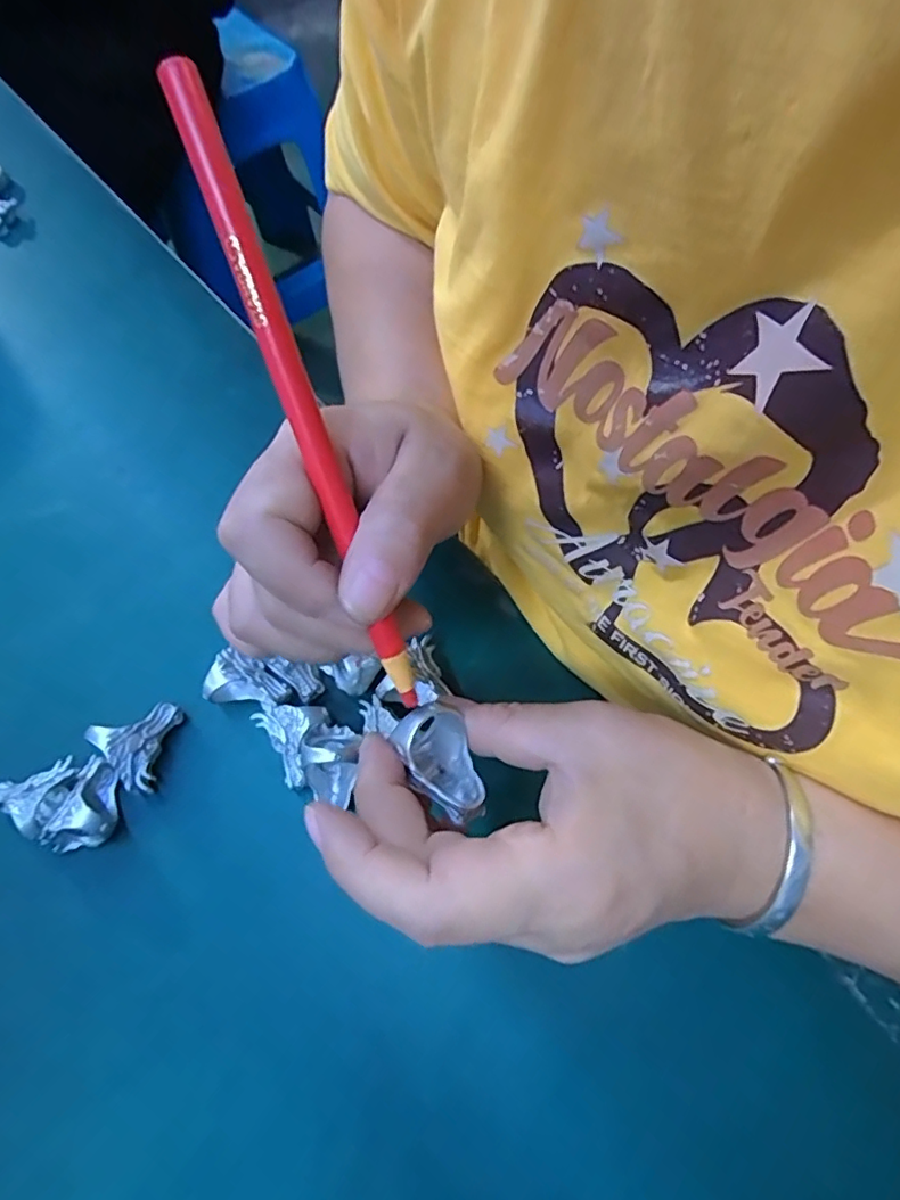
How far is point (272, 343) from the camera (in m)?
0.167
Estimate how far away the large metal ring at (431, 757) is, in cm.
20.2
